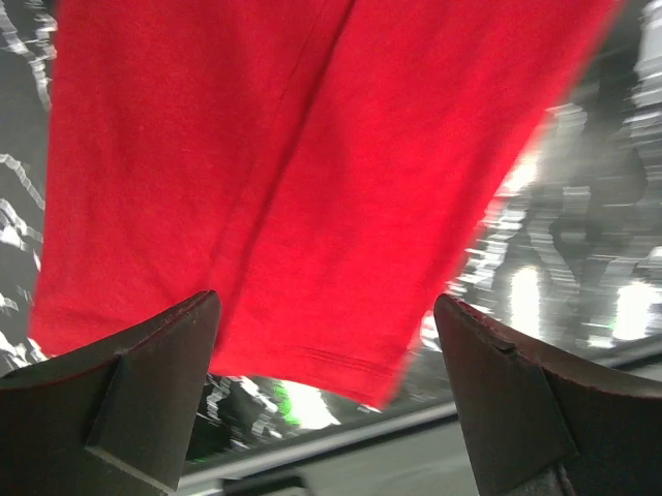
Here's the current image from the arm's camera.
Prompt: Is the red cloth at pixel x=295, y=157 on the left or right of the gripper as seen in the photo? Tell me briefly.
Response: Going by the photo, left.

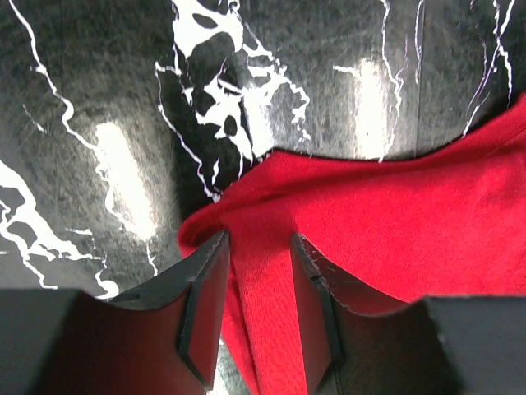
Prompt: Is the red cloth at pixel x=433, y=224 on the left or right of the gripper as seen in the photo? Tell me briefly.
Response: Going by the photo, right.

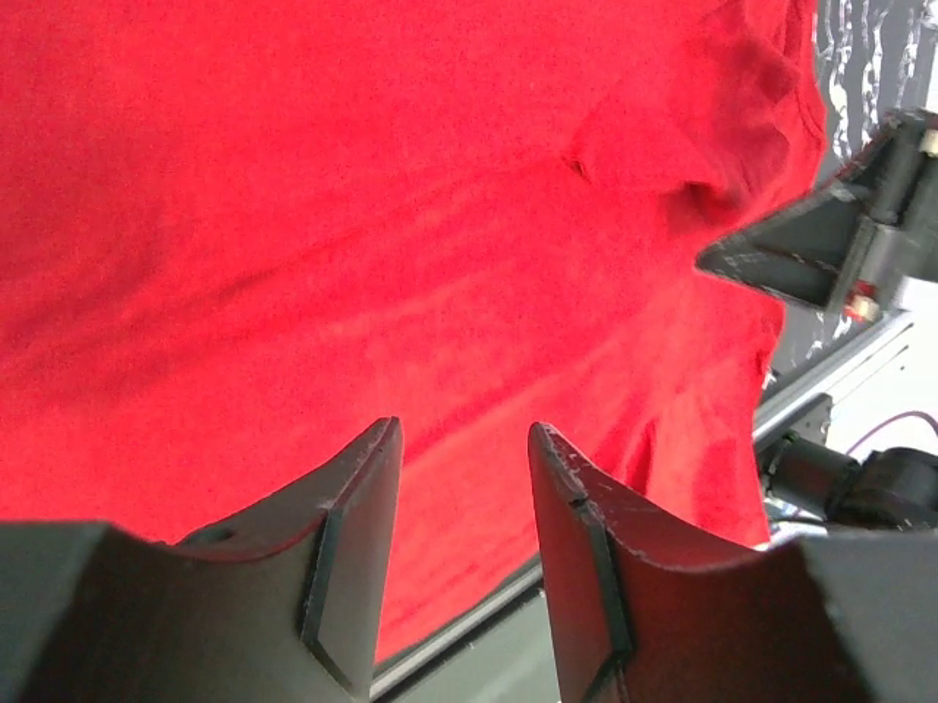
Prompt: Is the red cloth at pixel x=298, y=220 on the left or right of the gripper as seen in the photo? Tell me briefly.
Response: Going by the photo, left.

